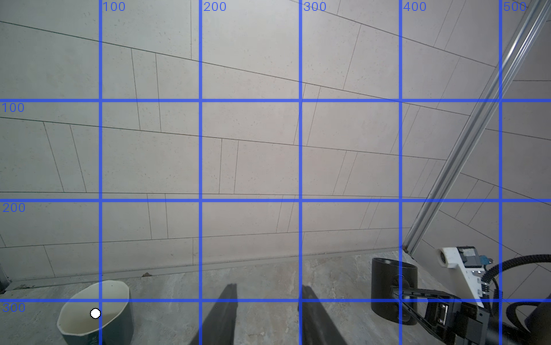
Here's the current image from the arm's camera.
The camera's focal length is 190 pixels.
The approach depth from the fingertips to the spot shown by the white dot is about 5.6 inches.
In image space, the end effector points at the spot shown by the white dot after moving down.
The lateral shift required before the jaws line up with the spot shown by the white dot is 11.4 inches left.
